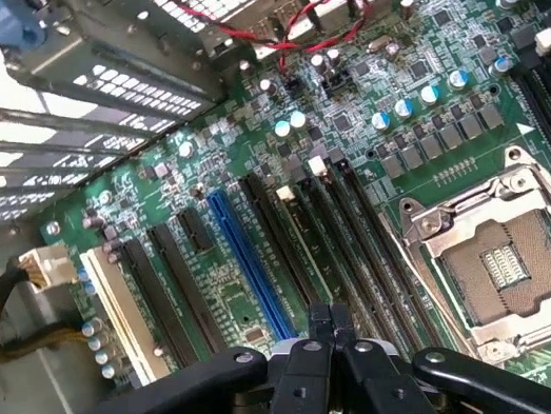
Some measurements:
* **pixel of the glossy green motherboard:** (x=222, y=287)
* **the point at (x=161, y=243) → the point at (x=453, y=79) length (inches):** 6.8
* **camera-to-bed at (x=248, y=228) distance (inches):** Bed not visible
